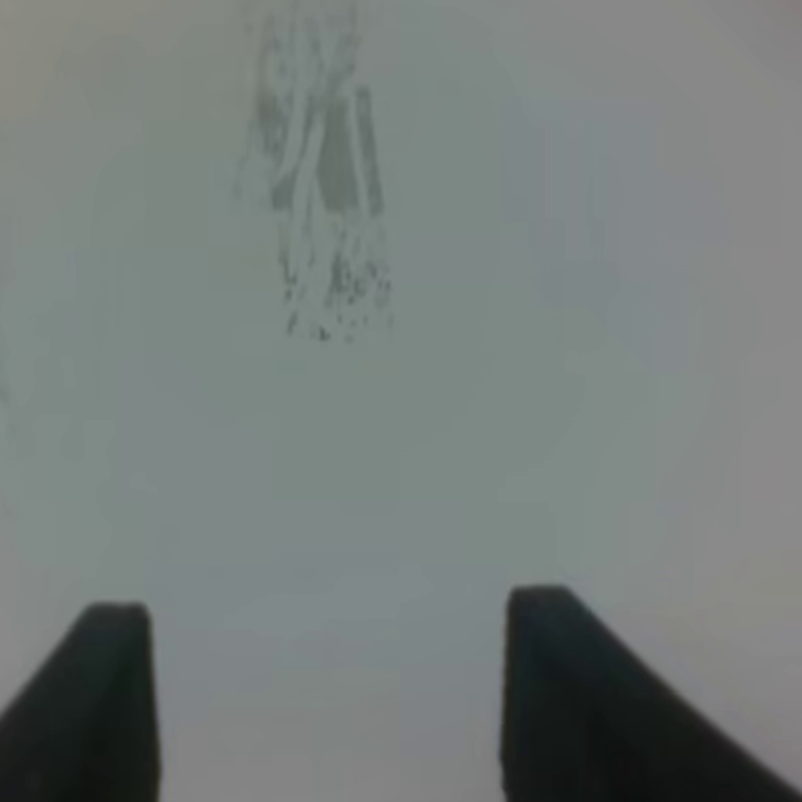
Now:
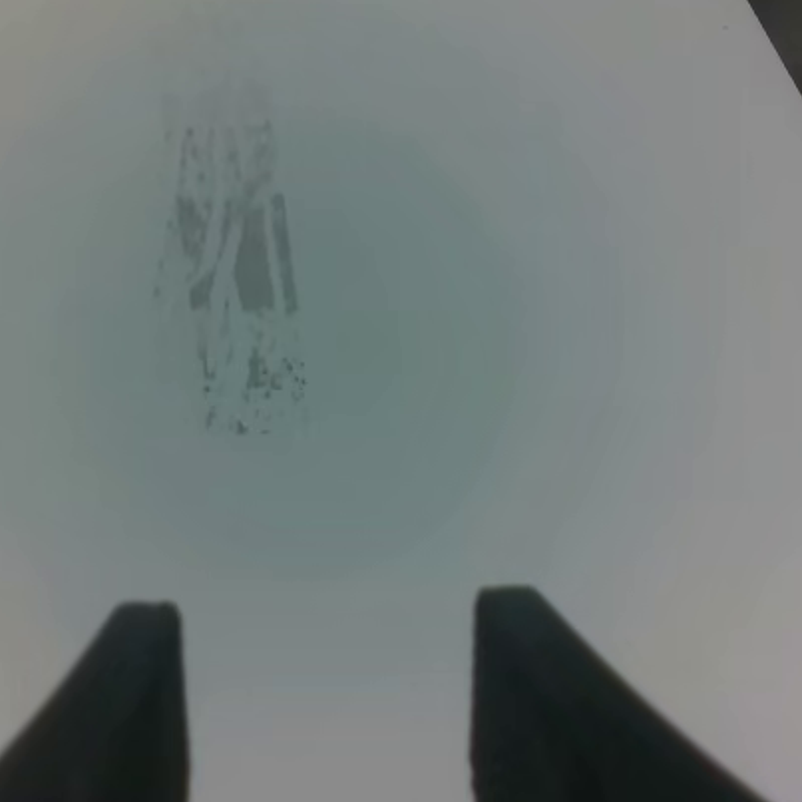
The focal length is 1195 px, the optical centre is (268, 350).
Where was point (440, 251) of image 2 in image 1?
[538, 145]
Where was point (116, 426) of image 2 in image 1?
[193, 334]
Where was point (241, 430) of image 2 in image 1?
[322, 338]
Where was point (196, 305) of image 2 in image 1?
[277, 206]
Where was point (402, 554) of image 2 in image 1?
[490, 467]
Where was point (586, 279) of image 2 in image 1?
[697, 173]
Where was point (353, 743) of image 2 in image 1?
[435, 661]
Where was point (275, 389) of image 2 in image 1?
[359, 294]
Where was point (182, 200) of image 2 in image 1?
[263, 95]
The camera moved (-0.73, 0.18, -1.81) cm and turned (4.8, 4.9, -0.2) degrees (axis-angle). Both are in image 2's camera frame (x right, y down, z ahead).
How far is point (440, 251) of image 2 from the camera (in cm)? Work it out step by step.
Same point in image 1: (538, 145)
Lens distortion: small
With the camera's turn undone = (538, 145) rotated by (-4.8, -4.9, 0.2) degrees = (431, 250)
Parallax in x = 431 - 440 = -9 px, too small to triangulate
Depth ~ 48.7 cm
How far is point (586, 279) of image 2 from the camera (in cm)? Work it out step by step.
Same point in image 1: (697, 173)
Lens distortion: small
With the camera's turn undone = (697, 173) rotated by (-4.8, -4.9, 0.2) degrees = (582, 279)
Parallax in x = 582 - 586 = -4 px, too small to triangulate
Depth ~ 47.9 cm
